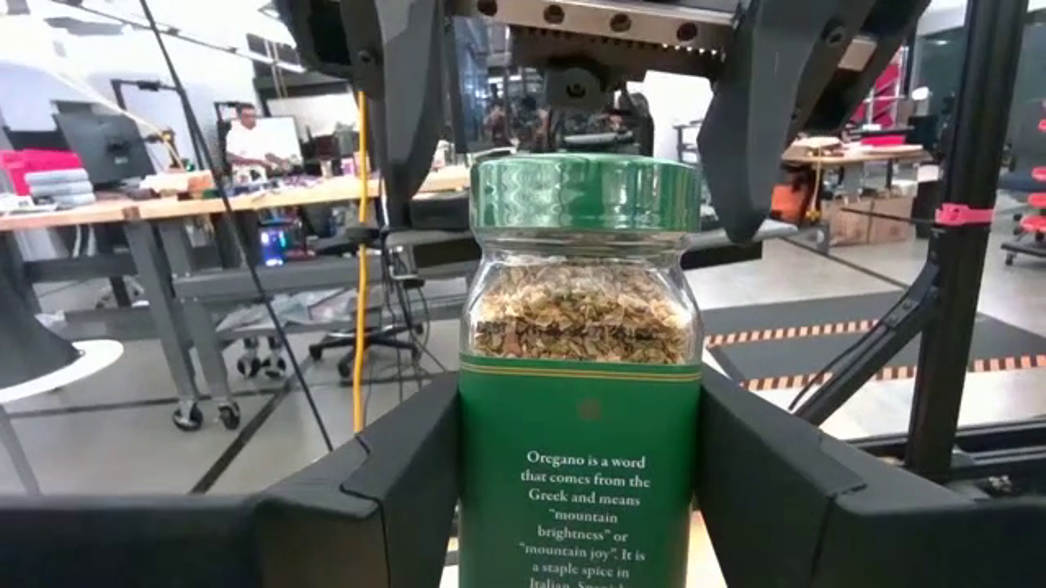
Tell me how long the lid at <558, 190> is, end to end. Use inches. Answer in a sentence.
The longest visible dimension of the lid at <558, 190> is 1.5in.
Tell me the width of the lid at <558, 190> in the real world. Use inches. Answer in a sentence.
The real-world width of the lid at <558, 190> is close to 0.5in.
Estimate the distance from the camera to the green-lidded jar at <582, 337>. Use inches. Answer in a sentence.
The depth of the green-lidded jar at <582, 337> is 3.4in.
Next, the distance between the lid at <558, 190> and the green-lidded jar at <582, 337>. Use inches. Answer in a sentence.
Taking depth into account, the lid at <558, 190> and the green-lidded jar at <582, 337> are 0.9in apart.
